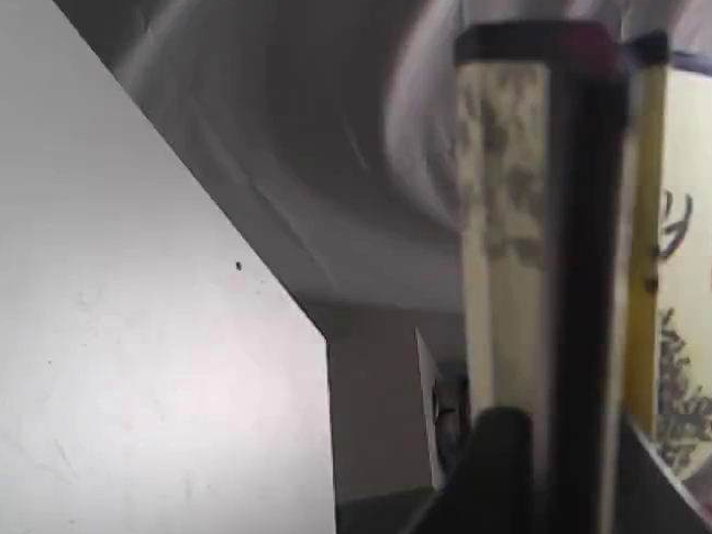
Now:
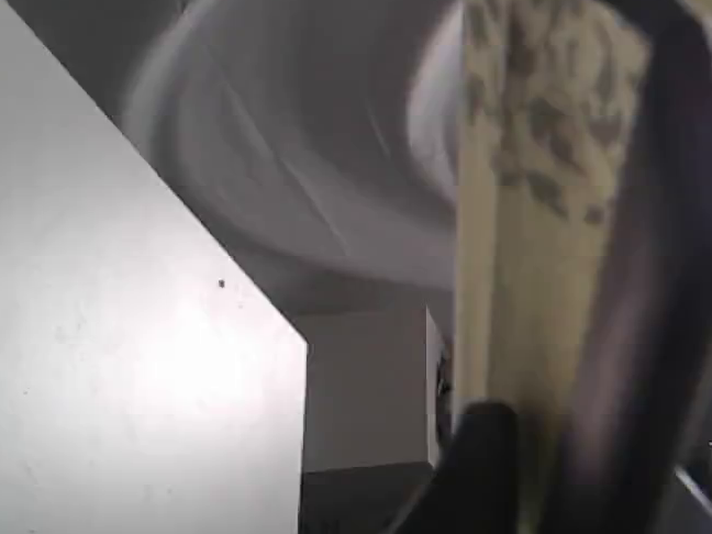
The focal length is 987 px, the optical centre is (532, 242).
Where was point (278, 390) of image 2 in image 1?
[303, 385]
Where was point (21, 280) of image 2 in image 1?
[34, 233]
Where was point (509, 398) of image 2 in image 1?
on the gripper
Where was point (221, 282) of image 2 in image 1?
[238, 265]
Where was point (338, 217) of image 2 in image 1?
[320, 241]
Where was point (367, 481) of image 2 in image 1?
[370, 514]
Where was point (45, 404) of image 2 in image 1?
[72, 377]
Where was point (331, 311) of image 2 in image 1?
hidden
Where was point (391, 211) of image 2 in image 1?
[374, 230]
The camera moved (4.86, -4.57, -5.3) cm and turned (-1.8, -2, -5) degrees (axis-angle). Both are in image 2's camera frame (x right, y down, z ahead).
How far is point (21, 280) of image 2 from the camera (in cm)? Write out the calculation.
Same point in image 1: (34, 233)
Lens distortion: small
With the camera's turn undone = (34, 233) rotated by (1.8, 2, 5) degrees = (80, 161)
Parallax in y = 161 − 280 = -119 px
Pixels from centre = 161 − 242 = -81 px
Depth = (focal length × move down − pixels from centre × move ahead) ÷ parallax = (987 × (-4.57) − (-81) × (-5.3)) ÷ (-119) = (-4510.59 − 429.3) ÷ (-119) = -4939.89 ÷ (-119) = 41.5 cm
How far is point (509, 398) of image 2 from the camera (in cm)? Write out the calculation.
Same point in image 1: it moves with the camera, so can't triangulate
Depth ≈ 11.5 cm
